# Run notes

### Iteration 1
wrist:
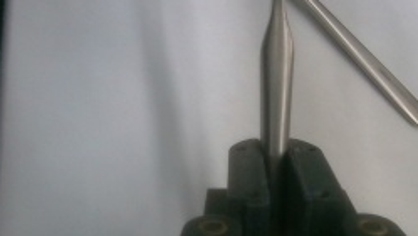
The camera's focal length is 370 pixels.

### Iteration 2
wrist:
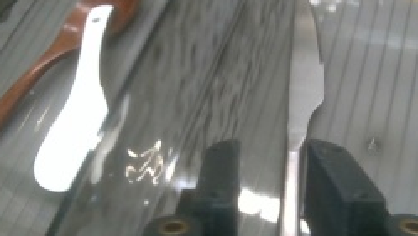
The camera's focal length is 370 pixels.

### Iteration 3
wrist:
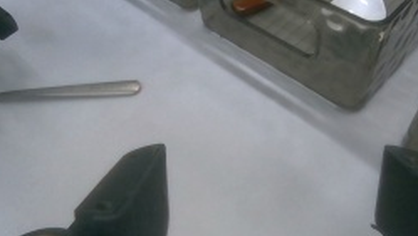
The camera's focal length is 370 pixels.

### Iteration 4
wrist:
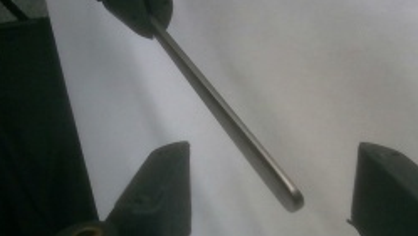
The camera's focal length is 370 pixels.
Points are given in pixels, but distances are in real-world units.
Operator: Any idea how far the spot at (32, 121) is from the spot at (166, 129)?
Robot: 10.4 cm
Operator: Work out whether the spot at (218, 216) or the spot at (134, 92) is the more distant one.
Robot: the spot at (134, 92)
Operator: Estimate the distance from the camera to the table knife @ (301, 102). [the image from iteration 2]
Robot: 21.5 cm
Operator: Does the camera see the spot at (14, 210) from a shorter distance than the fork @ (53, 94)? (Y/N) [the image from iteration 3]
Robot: Y
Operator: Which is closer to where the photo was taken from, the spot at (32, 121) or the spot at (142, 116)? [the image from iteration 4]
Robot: the spot at (142, 116)
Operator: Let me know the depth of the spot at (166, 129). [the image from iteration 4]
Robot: 18.9 cm
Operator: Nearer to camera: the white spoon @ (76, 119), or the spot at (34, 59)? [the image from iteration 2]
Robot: the white spoon @ (76, 119)
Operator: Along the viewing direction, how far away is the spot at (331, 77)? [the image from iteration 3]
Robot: 22.7 cm
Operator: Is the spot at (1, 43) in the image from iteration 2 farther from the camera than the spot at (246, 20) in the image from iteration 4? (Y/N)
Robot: Y
